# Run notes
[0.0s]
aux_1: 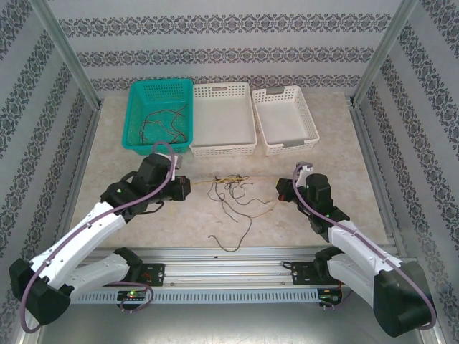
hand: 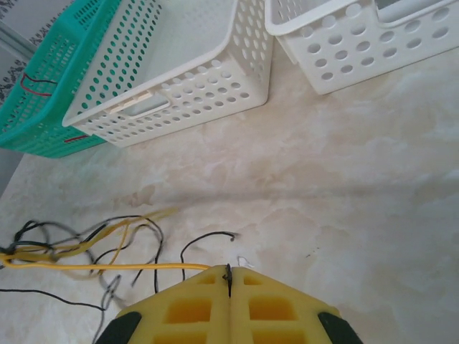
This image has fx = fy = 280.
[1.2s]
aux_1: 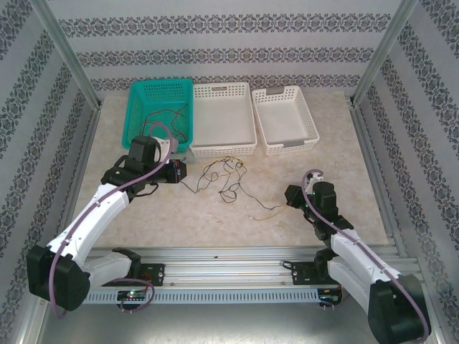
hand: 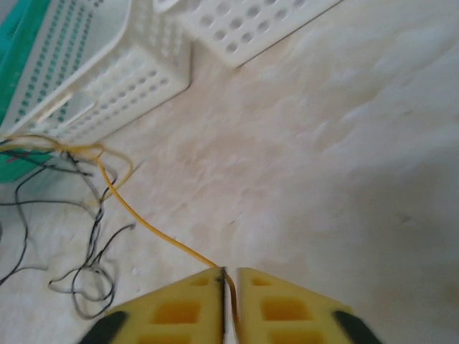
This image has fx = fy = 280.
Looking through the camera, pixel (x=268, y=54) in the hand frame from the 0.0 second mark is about 287 mm away.
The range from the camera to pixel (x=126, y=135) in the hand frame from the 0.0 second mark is 361 mm.
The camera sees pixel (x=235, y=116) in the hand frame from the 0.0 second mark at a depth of 295 mm.
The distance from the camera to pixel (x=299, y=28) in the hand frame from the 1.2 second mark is 219 mm.
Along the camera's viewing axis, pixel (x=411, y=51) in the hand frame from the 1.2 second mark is 161 mm out.
